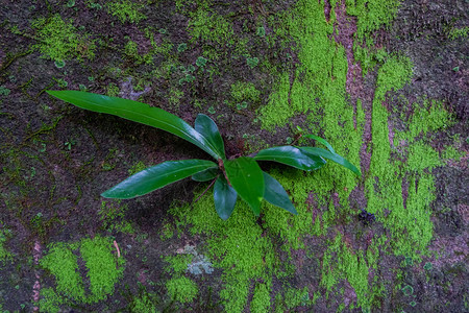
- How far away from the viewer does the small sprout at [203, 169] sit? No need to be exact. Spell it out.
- eighteen centimetres
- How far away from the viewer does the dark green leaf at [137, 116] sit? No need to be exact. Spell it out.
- eighteen centimetres
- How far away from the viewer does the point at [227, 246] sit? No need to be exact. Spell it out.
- nineteen centimetres
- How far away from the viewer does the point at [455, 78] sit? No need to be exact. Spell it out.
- twenty-one centimetres
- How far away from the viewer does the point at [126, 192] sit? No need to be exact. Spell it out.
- sixteen centimetres
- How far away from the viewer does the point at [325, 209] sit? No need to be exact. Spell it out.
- twenty centimetres
